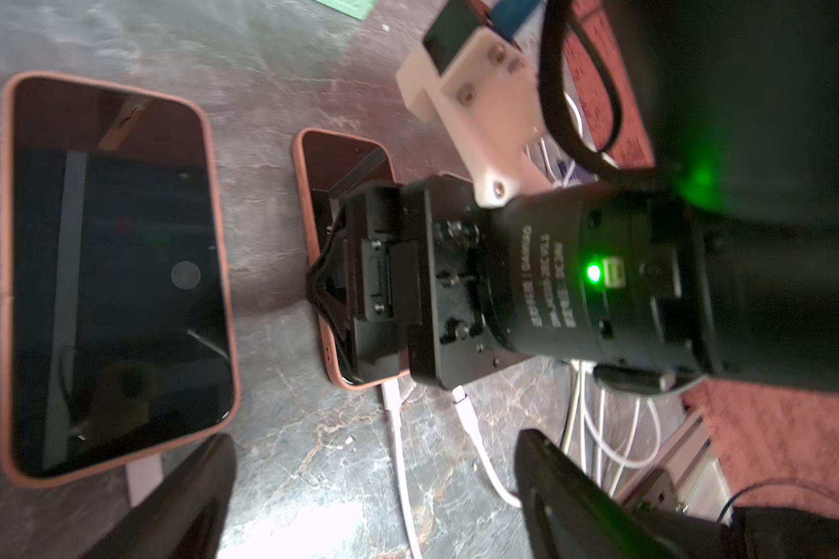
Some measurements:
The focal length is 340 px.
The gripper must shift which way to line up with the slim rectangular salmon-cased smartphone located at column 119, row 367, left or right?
Left.
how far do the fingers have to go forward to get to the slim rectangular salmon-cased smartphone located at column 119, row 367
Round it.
About 4 cm.
